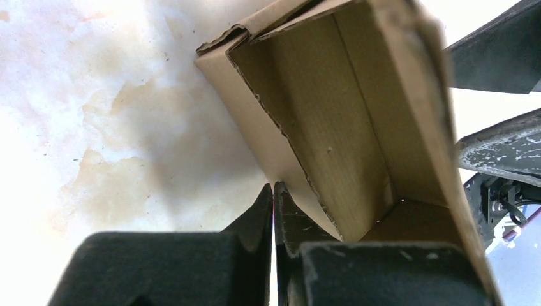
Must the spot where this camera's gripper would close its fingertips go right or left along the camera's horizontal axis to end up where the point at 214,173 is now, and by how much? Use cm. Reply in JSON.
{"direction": "left", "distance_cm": 3.2}

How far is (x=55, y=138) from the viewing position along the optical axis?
0.107 meters

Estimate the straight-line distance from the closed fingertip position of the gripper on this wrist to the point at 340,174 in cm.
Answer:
4.9

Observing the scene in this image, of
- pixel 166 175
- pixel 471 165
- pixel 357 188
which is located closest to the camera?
pixel 471 165

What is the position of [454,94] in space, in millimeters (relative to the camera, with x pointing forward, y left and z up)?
(265, -174, 57)

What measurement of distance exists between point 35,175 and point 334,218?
0.496 feet

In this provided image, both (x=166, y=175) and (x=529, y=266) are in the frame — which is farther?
(x=529, y=266)

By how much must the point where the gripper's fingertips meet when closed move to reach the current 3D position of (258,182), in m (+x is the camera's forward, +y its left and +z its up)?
(0.011, 0.010, 0.003)

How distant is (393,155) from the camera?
188 mm

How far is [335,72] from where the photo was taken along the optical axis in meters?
0.164

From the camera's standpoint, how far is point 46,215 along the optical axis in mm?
109

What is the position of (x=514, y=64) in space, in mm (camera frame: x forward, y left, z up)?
(145, -128, 47)

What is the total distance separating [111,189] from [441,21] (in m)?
0.273

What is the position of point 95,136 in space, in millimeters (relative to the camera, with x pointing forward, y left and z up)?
(114, 75, 7)

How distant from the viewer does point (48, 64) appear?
4.02 inches

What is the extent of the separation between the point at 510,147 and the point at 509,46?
0.073 m

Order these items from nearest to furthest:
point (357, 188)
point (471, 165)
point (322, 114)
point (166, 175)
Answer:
point (471, 165), point (166, 175), point (322, 114), point (357, 188)

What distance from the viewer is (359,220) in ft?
0.611

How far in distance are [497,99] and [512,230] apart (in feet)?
0.724

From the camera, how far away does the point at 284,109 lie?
0.149 metres

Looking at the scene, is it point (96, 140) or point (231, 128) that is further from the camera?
point (231, 128)

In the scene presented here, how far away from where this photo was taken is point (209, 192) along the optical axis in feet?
0.478

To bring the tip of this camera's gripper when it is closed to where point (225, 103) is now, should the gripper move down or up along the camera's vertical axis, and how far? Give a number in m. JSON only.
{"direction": "up", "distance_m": 0.044}

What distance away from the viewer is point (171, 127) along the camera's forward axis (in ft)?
0.425

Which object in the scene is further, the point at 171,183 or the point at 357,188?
the point at 357,188

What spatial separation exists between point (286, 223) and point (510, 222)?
46.5cm

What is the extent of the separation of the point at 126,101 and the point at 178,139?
0.027m
